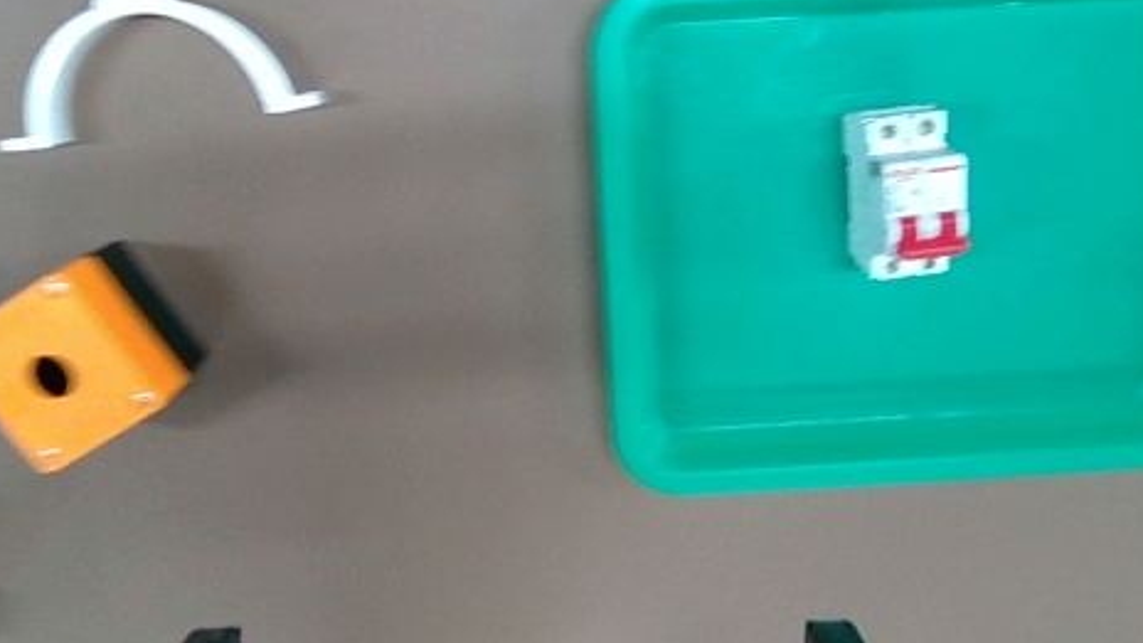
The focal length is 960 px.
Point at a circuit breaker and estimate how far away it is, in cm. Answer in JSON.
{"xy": [907, 173], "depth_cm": 42.5}
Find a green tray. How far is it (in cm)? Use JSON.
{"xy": [1119, 87], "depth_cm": 46.8}
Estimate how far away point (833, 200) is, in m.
0.485
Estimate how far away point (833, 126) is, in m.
0.474
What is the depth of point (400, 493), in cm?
53.6
